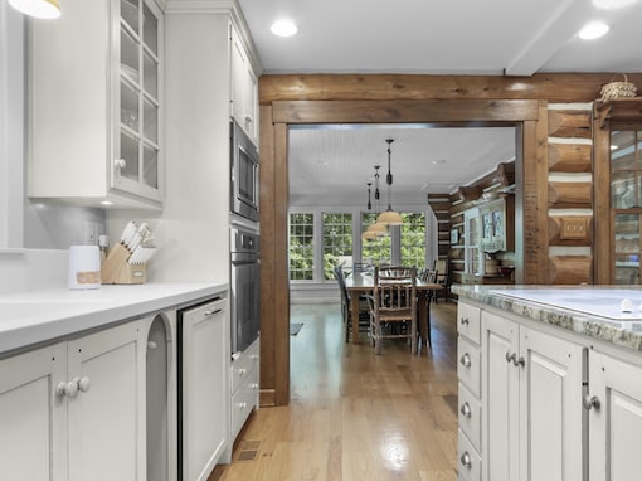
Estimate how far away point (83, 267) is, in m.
1.770
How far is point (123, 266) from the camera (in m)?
2.049
